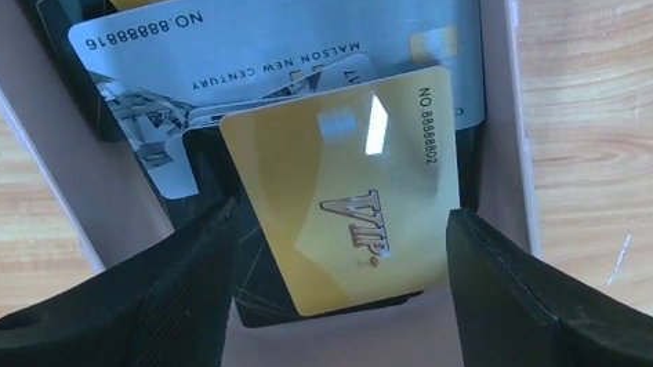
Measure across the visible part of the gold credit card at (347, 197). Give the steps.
Actual size: about 5.4 cm
Opposite edges: (258, 219), (455, 171)
Apparent size = sqrt((455 - 258)^2 + (219 - 171)^2) = 203 px
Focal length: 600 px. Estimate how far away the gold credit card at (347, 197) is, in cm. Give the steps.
Distance from the camera = focal length * actual size / apparent size = 600 * 5.4 / 203 = 16.0 cm
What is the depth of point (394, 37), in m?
0.132
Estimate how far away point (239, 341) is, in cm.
18.7
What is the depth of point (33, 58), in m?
0.123
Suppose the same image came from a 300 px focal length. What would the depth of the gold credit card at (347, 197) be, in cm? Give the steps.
Distance from the camera = focal length * actual size / apparent size = 300 * 5.4 / 203 = 8.0 cm
